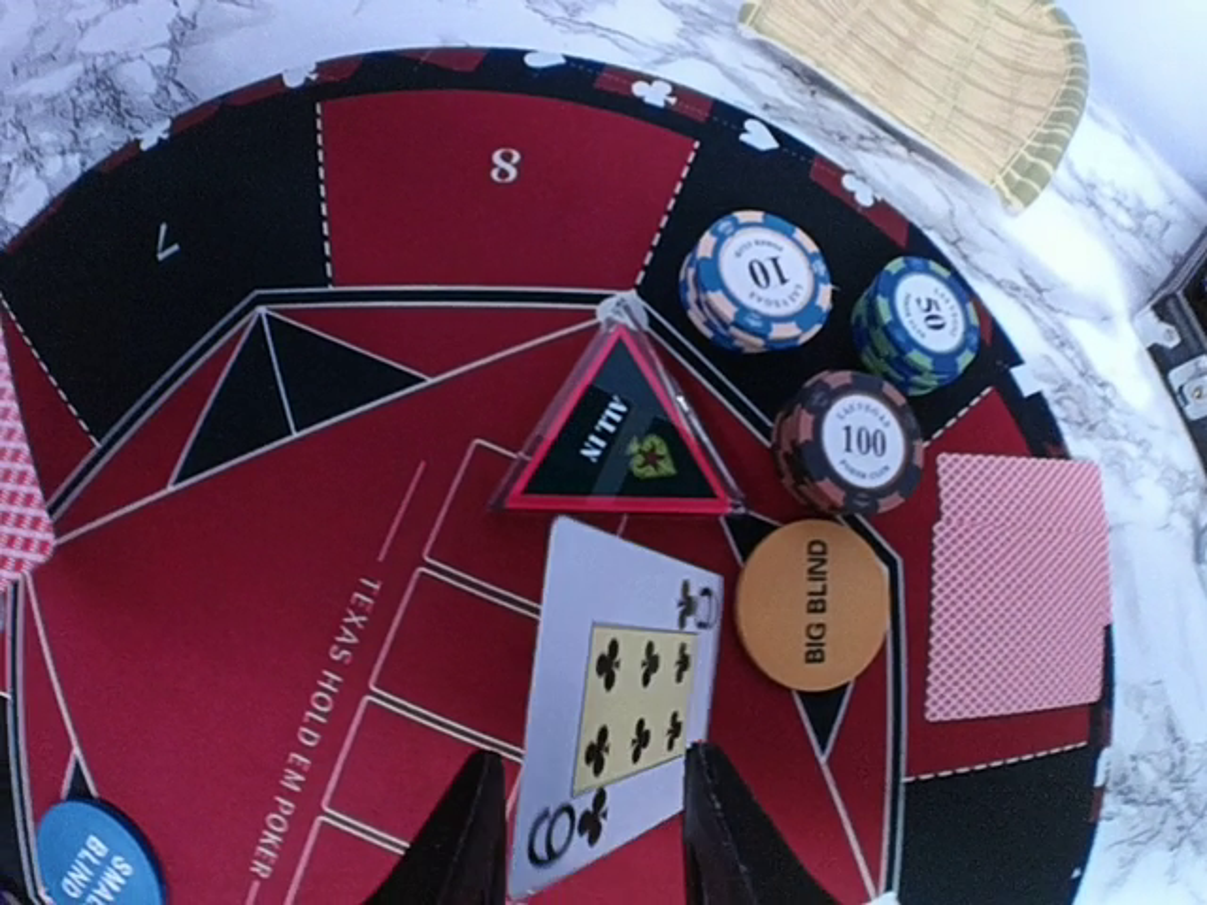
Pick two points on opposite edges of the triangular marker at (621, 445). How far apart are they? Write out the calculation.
True size ≈ 5.3 cm
Edges: (620, 512), (625, 325)
Apparent size = sqrt((625 - 620)^2 + (512 - 325)^2) = 187 px
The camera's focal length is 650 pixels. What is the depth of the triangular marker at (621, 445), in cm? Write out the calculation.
Depth = focal length * true size / apparent size = 650 * 5.3 / 187 = 18.4 cm
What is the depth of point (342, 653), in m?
0.156
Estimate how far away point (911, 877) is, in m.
0.156
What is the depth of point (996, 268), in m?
0.218
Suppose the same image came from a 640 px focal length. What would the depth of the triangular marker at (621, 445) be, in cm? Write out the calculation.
Depth = focal length * true size / apparent size = 640 * 5.3 / 187 = 18.1 cm
